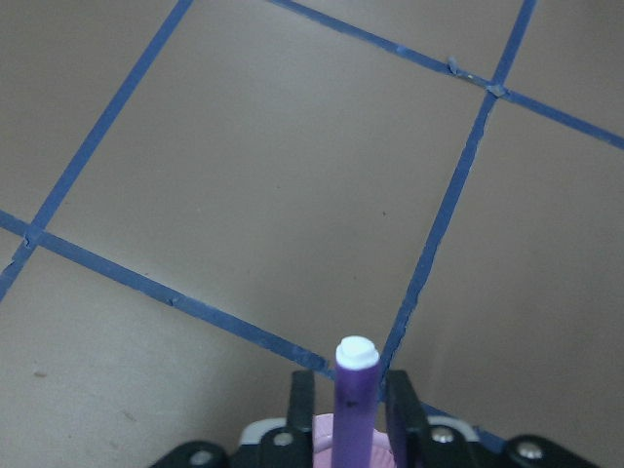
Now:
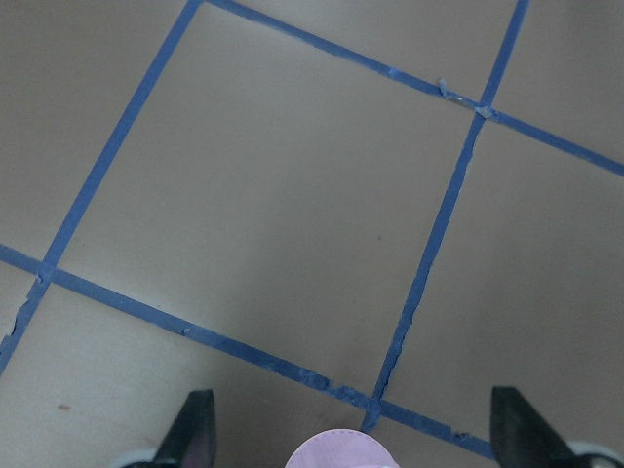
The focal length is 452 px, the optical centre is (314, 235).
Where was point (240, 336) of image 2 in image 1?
[231, 309]
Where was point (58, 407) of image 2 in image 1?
[34, 374]
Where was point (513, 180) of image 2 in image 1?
[526, 159]
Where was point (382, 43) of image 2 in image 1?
[391, 21]
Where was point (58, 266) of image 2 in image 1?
[47, 229]
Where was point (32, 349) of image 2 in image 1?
[12, 313]
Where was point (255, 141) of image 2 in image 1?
[257, 112]
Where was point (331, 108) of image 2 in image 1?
[337, 82]
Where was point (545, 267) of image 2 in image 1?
[562, 250]
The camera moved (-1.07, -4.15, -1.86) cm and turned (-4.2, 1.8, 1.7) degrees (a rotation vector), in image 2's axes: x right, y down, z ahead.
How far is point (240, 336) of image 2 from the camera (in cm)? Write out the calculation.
In image 1: (231, 309)
Lens distortion: small
Without the rotation = (231, 309) rotated by (4.2, -1.8, -1.7) degrees = (219, 278)
Shift in y = 278 - 336 = -58 px
Pixels from centre = 278 - 235 = 43 px
Depth = (focal length * move down - pixels from centre * move ahead) / shift = (452 * (-4.15) - 43 * (-1.86)) / (-58) = (-1875.8 - (-79.98)) / (-58) = -1795.82 / (-58) = 31.0 cm
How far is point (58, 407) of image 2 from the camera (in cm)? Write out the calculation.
In image 1: (34, 374)
Lens distortion: small
Without the rotation = (34, 374) rotated by (4.2, -1.8, -1.7) degrees = (24, 349)
Shift in y = 349 - 407 = -58 px
Pixels from centre = 349 - 235 = 114 px
Depth = (focal length * move down - pixels from centre * move ahead) / shift = (452 * (-4.15) - 114 * (-1.86)) / (-58) = (-1875.8 - (-212.04)) / (-58) = -1663.76 / (-58) = 28.7 cm
